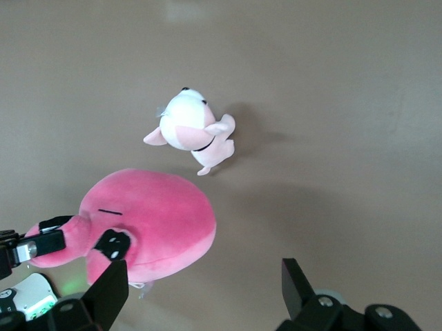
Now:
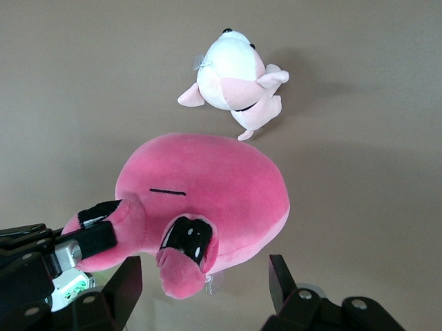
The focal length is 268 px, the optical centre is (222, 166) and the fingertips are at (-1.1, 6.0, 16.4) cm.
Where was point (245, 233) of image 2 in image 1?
[164, 248]
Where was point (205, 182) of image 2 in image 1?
[138, 206]
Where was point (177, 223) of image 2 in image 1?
[105, 233]
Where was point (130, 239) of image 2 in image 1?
[76, 245]
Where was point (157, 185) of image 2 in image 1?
[104, 207]
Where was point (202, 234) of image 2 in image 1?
[121, 242]
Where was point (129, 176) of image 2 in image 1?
[88, 199]
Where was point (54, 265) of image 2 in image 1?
[14, 257]
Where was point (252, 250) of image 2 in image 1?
[173, 263]
